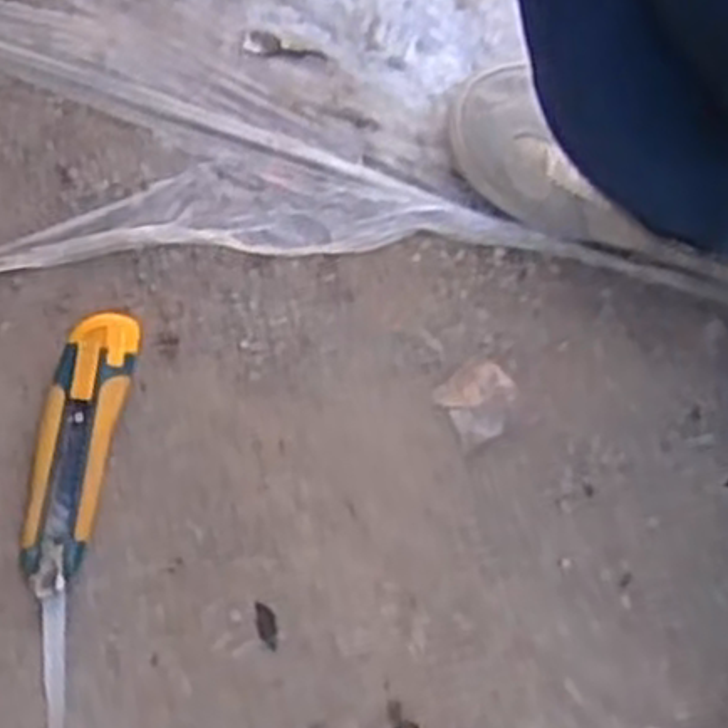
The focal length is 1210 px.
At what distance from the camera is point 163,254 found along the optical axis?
2.259 ft

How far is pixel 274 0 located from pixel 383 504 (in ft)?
1.064

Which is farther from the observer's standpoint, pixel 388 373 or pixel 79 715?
pixel 388 373

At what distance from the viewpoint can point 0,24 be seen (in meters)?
0.732

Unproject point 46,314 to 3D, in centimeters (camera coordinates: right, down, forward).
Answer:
(-18.0, -2.8, 67.1)

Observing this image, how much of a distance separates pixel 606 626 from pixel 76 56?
452 mm

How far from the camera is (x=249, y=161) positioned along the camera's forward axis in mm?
716

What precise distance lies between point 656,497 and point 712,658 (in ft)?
0.283

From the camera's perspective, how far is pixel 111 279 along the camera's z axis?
0.682 metres

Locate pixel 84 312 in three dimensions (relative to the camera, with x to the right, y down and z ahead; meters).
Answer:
(-0.159, -0.029, 0.674)

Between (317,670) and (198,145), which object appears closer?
(317,670)

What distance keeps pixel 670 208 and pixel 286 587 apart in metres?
0.274

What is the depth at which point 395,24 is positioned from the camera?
0.750m

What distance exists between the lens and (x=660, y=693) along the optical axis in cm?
64.3

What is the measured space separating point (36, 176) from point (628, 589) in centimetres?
40.5

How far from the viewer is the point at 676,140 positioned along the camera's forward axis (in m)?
0.542

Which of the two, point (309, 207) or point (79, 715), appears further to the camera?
point (309, 207)

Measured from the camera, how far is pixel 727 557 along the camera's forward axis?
66.4 centimetres

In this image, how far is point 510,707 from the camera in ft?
2.070

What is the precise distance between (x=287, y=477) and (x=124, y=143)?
8.90 inches

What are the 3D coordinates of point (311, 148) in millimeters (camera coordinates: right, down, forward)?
(-32, -129, 721)
